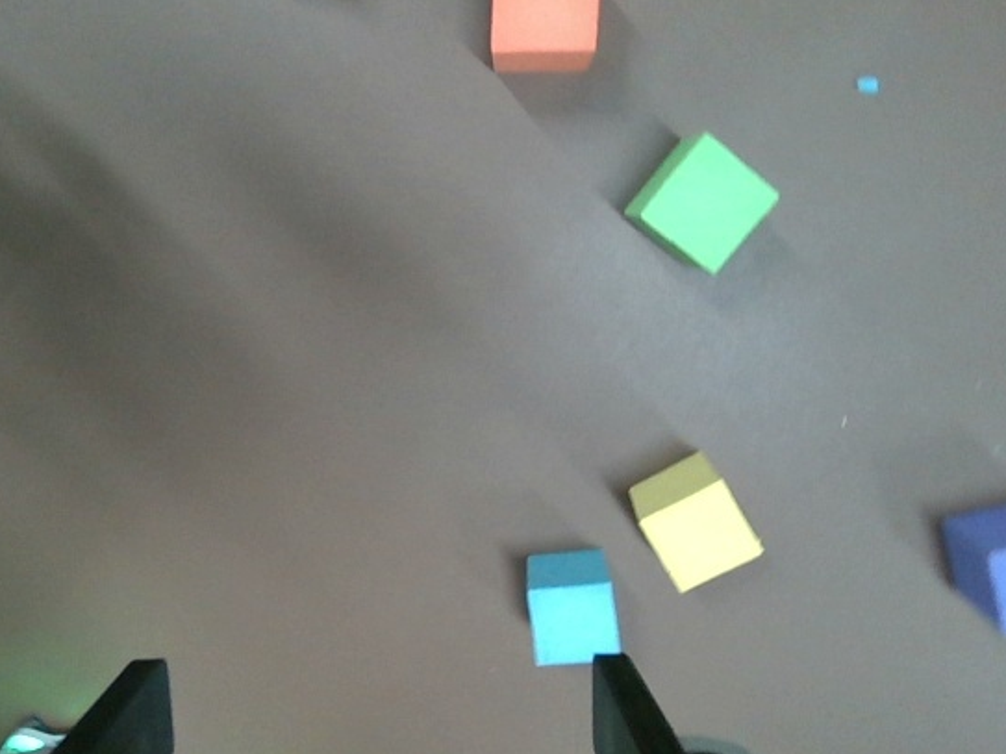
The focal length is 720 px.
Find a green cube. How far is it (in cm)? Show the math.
Location: (704, 201)
Edges: (667, 247), (738, 160)
Span in pixels = √((738 − 667)² + (247 − 160)²) = 112 px
Real span ≈ 6.4 cm
Distance = focal length × real span ÷ span in pixels = 720 × 6.4 ÷ 112 = 41.1 cm
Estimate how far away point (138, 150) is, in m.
0.531
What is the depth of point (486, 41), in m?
0.482
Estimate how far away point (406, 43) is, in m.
0.489
